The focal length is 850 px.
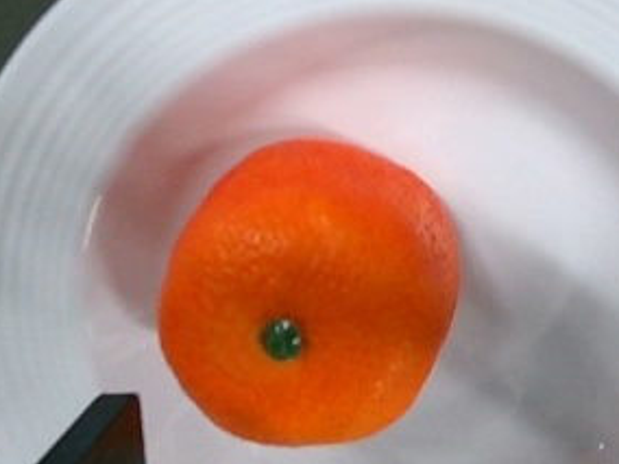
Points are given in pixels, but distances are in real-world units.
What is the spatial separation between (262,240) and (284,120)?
0.041 metres

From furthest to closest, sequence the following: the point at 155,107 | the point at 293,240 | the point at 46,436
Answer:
the point at 46,436, the point at 155,107, the point at 293,240

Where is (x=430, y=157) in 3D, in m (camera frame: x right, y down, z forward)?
(0.030, -0.018, 0.205)

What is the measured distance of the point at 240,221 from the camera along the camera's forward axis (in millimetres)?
180

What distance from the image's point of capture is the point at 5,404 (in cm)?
23.0

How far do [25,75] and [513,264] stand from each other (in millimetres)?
123

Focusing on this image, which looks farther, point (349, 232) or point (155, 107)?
point (155, 107)

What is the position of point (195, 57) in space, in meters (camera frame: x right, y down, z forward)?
(-0.026, -0.040, 0.195)

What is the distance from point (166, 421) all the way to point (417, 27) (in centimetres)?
12.3

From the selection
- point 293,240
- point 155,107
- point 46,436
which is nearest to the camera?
point 293,240

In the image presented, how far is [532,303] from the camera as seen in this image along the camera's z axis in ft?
0.704

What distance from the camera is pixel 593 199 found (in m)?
0.201

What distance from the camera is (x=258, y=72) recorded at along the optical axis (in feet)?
0.656

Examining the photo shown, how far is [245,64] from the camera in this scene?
198 millimetres

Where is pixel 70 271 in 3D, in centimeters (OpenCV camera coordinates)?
(-5.7, 0.9, 21.9)

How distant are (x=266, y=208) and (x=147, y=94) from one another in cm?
4.3

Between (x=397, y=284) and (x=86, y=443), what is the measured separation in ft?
0.228

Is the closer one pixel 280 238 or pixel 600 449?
pixel 280 238

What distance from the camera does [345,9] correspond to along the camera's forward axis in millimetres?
186

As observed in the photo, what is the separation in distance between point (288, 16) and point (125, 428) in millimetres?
92

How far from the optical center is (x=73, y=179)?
20.8 cm

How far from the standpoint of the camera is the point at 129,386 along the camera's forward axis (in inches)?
9.20
